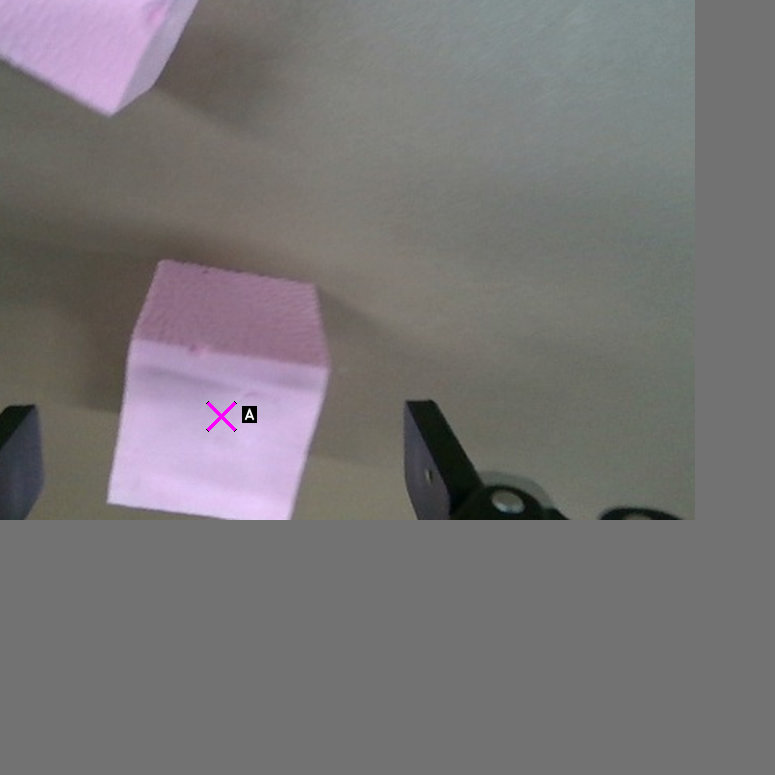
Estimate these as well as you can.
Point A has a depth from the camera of nineteen centimetres.
